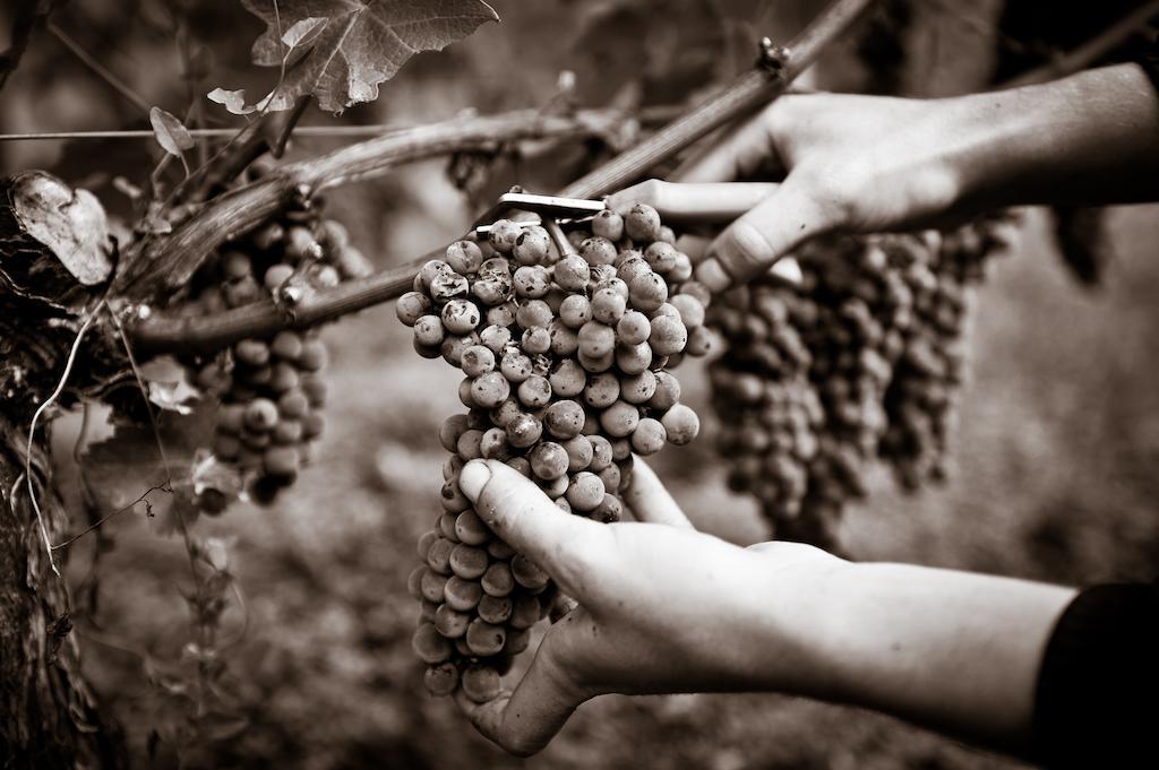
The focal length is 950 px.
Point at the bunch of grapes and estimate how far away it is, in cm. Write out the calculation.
Location: (542, 406)
Edge pixels: (445, 691), (612, 212)
Size in the image = sqrt((612 - 445)**2 + (691 - 212)**2) = 507 px
Physical size ~ 19.5 cm
Distance = focal length * physical size / size in the image = 950 * 19.5 / 507 = 36.5 cm
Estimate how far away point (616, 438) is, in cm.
37.4
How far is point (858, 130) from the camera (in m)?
0.459
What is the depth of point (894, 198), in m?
0.466
